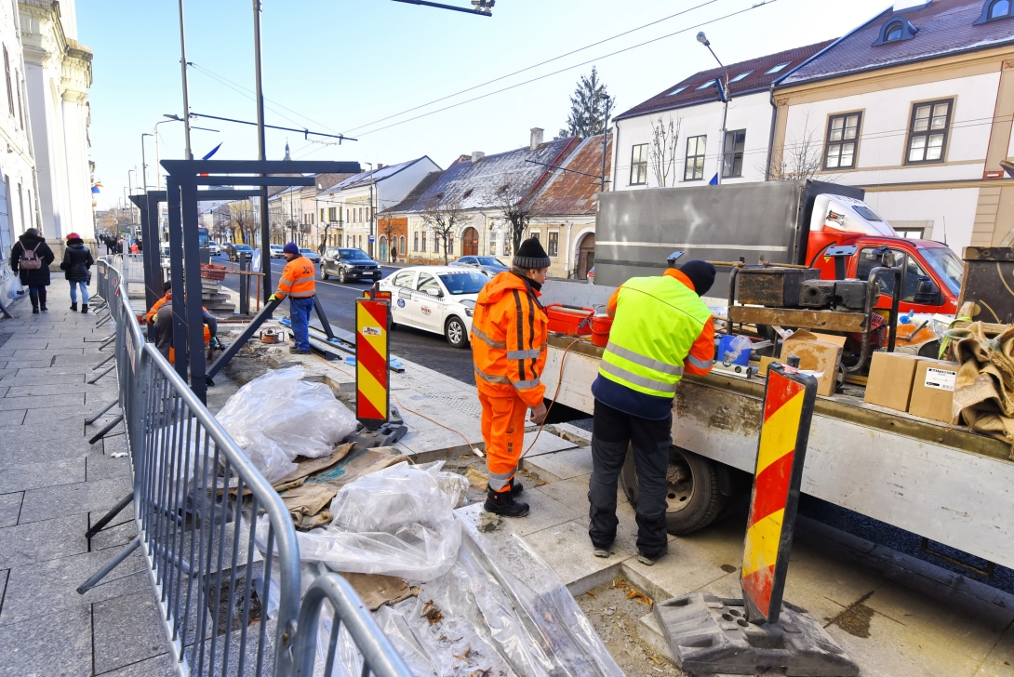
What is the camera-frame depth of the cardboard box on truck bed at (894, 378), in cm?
282.0
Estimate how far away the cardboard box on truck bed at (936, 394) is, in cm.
266.0
